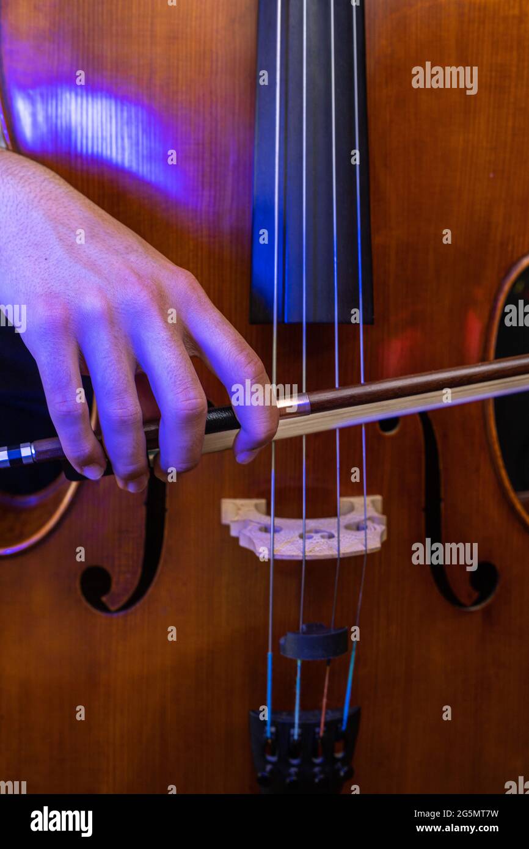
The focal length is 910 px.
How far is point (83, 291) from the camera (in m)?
0.395
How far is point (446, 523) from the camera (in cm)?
55.0
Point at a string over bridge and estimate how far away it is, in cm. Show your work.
Position in the image: (316, 531)
Opposite edges: (222, 524), (385, 532)
Apparent span = sqrt((385 - 222)**2 + (532 - 524)**2) = 163 px
True span ~ 9.0 cm
Distance = focal length * true span / apparent span = 910 * 9.0 / 163 = 50.2 cm
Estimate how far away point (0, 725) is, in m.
0.521
